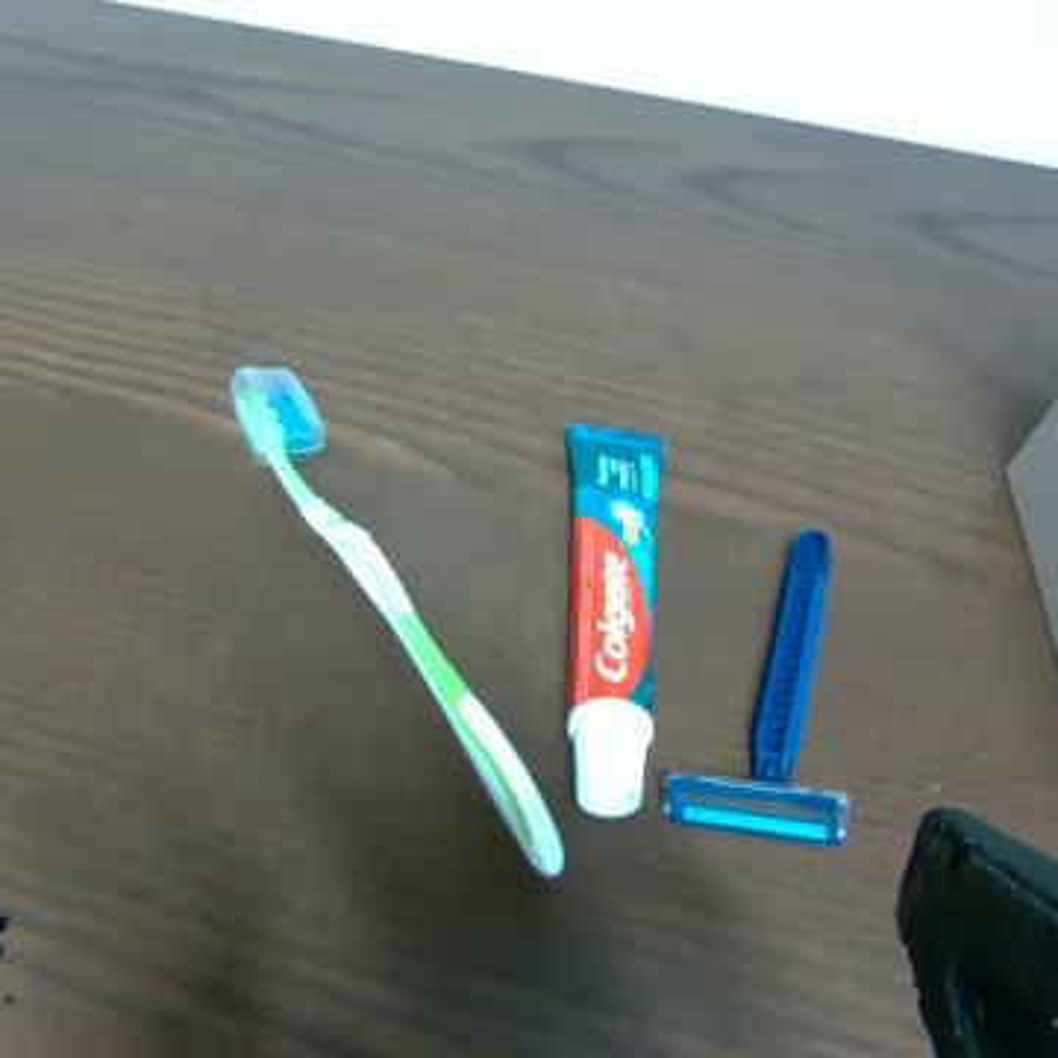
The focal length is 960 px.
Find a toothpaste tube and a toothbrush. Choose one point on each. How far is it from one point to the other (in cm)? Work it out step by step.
Toothpaste tube: at (615, 456), depth ≈ 31.8 cm
Toothbrush: at (277, 409), depth ≈ 31.8 cm
Gap across the image ≈ 11.3 cm
Depth gap = 31.8 - 31.8 = 0.0 cm
Total distance = sqrt(gap across the image^2 + depth gap^2) = sqrt(11.3^2 + 0.0^2) = 11.3 cm
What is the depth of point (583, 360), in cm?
37.3
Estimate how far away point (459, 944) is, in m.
0.22
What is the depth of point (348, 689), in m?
0.26
